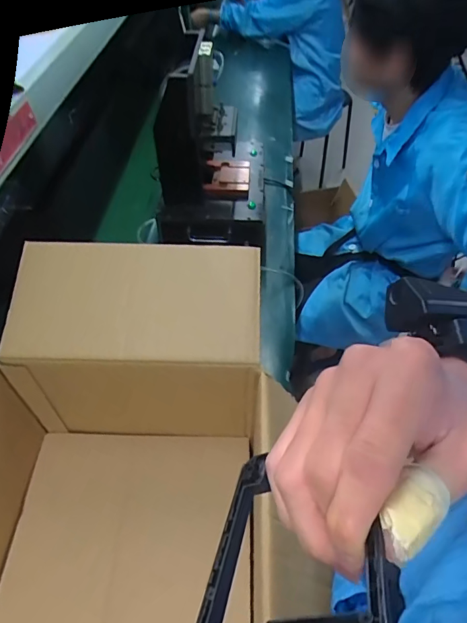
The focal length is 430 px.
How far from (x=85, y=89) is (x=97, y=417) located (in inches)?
50.79

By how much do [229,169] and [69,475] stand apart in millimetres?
759

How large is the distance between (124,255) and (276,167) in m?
0.881

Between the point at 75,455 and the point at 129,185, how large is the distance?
0.850 metres

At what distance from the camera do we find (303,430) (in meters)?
0.192

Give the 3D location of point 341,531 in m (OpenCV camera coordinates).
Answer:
(0.039, 0.080, 0.156)

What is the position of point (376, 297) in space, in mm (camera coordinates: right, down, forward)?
(376, -38, 1136)

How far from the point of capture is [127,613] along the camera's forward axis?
21.54 inches

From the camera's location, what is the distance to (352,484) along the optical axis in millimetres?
158

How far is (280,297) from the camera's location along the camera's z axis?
3.087ft

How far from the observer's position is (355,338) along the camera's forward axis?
1.222m

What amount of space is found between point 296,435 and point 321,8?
2.763 meters

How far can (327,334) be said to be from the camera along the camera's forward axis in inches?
48.14

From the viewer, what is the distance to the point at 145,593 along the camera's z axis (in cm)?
56.1

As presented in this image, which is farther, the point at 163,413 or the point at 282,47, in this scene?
the point at 282,47

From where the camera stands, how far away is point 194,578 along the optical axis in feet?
1.885

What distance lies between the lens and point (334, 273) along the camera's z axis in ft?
3.927

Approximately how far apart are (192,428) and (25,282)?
30.5 cm

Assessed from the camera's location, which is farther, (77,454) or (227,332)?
(77,454)

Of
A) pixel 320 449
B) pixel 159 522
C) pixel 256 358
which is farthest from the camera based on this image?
pixel 159 522

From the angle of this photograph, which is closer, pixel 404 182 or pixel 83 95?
pixel 404 182

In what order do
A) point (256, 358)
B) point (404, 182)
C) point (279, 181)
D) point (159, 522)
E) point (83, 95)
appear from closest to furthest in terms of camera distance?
point (256, 358) < point (159, 522) < point (404, 182) < point (279, 181) < point (83, 95)

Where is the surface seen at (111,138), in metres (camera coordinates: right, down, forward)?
(-0.479, -0.679, 1.692)
